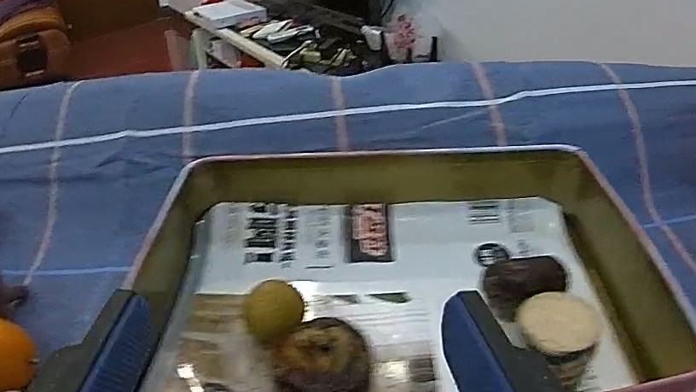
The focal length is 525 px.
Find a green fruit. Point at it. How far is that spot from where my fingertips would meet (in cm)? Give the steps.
Where the fingertips would meet: pixel (295, 304), depth: about 12.9 cm
Green fruit: pixel (274, 309), depth: about 20.4 cm
Ahead = object depth - fingertip depth = 20.4 - 12.9 = 7.5 cm
Right of the fingertips: about -0.8 cm
Down from the fingertips: about 2.3 cm
Total distance = sqrt(ahead^2 + right^2 + down^2) = sqrt(7.5^2 + (-0.8)^2 + 2.3^2) = 7.9 cm
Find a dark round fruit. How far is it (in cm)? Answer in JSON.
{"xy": [319, 364], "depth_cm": 17.2}
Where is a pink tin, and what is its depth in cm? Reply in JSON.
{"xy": [670, 316], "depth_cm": 14.2}
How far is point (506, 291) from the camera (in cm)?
19.1
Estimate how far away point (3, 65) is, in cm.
284.2
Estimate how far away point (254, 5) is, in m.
2.16
